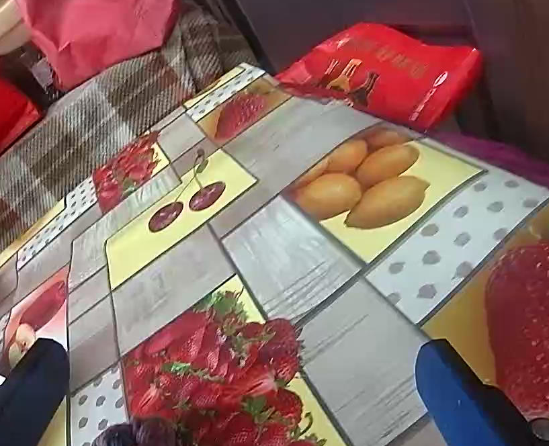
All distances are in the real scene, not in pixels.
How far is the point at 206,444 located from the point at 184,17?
634mm

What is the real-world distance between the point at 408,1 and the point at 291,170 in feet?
1.383

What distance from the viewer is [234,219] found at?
1.046ft

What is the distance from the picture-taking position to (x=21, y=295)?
1.402ft

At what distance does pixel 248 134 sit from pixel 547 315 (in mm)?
346

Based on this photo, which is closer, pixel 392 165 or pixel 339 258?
pixel 339 258

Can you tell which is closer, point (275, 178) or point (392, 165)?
point (392, 165)

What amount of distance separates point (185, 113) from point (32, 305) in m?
0.313

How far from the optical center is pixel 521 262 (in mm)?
168

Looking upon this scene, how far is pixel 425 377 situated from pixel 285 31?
716 millimetres

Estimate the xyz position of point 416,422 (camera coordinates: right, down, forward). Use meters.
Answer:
(0.058, 0.079, 0.146)

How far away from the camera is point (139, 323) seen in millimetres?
282

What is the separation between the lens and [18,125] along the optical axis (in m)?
0.638

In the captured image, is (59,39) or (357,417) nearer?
(357,417)

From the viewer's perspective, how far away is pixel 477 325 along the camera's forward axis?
0.527ft

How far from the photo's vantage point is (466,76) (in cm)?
49.2

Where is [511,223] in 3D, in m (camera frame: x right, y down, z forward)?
(0.119, 0.000, 0.184)

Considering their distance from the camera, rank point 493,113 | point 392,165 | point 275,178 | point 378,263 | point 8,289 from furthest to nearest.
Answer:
point 493,113 → point 8,289 → point 275,178 → point 392,165 → point 378,263

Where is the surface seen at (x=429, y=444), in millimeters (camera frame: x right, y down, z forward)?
(61, 85, 136)

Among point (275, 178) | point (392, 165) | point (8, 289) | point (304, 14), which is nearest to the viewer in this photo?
point (392, 165)

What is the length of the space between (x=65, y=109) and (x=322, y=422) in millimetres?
666

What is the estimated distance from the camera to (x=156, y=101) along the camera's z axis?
2.153ft

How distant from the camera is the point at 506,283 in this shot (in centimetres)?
16.5
